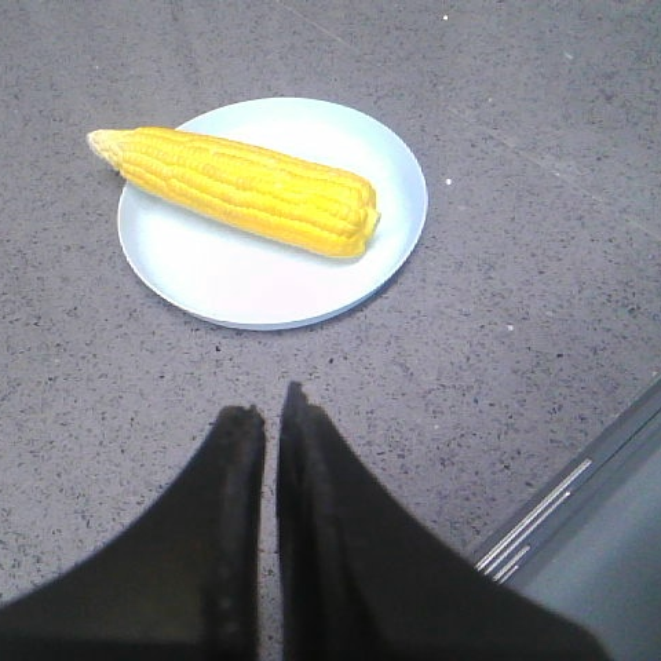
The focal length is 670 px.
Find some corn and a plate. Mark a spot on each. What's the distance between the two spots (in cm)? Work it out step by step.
Corn: pixel (314, 207), depth ~ 35.7 cm
Plate: pixel (227, 276), depth ~ 38.6 cm
Offset across the image ~ 6.0 cm
Depth offset = 38.6 - 35.7 = 2.9 cm
Distance = sqrt(offset across the image**2 + depth offset**2) = sqrt(6.0**2 + 2.9**2) = 6.7 cm
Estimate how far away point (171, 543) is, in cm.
7.4
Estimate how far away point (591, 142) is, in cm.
43.2
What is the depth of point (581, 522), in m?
0.297
